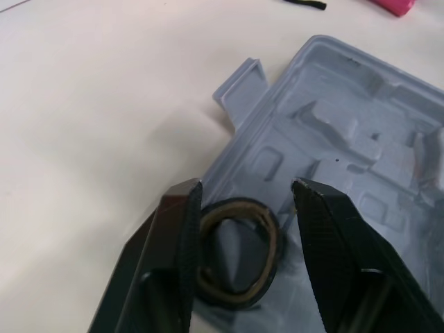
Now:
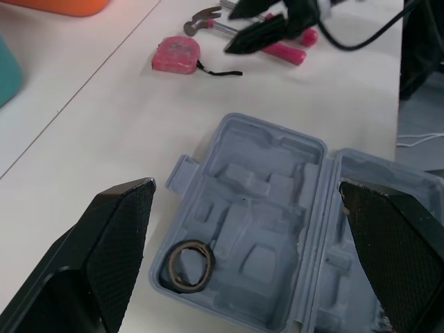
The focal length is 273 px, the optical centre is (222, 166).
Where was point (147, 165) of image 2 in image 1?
[177, 80]
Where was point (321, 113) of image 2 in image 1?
[437, 78]
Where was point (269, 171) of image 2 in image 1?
[372, 130]
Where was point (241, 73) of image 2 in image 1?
[324, 7]
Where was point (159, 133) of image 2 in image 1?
[203, 46]
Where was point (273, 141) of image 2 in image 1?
[381, 91]
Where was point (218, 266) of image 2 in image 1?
[290, 263]
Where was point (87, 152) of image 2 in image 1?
[86, 44]
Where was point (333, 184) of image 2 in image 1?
out of view
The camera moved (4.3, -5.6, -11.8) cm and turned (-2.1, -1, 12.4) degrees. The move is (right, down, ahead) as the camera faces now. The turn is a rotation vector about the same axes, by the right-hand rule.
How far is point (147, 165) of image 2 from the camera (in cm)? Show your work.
In image 1: (177, 80)
Lens distortion: small
Corrected for the turn = (177, 80) rotated by (2.1, 1, -12.4) degrees = (163, 81)
Shift in y = 81 − 165 = -84 px
Pixels from centre = 81 − 166 = -85 px
Depth = (focal length × move down − pixels from centre × move ahead) / shift = (273 × (-5.6) − (-85) × (-11.8)) / (-84) = (-1528.8 − 1003) / (-84) = -2531.8 / (-84) = 30.1 cm
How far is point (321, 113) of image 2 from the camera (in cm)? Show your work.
In image 1: (437, 78)
Lens distortion: too large to triangulate
Depth by eye ≈ 34.2 cm
